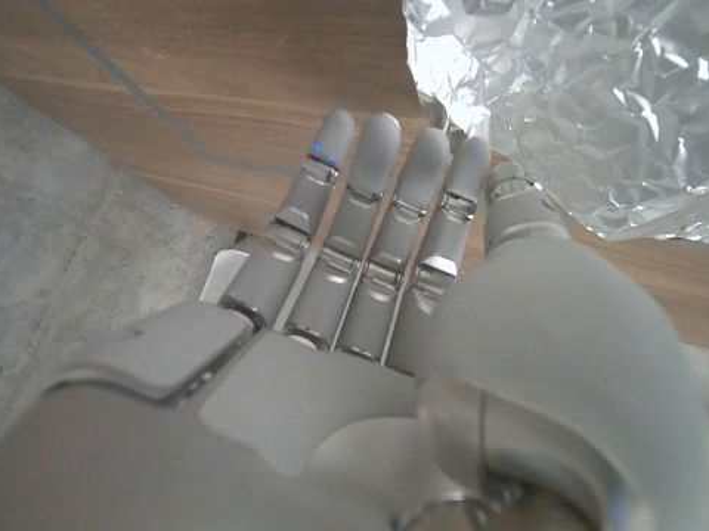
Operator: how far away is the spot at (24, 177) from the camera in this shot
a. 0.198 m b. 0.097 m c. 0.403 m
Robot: c
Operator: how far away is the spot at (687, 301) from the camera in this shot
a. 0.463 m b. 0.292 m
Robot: b
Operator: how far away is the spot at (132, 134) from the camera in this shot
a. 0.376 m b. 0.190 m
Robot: a
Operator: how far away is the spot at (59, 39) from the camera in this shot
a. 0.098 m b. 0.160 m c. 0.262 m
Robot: c
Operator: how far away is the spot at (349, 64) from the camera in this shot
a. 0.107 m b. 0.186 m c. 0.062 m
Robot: b
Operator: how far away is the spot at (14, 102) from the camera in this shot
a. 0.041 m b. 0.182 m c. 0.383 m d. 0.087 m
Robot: c
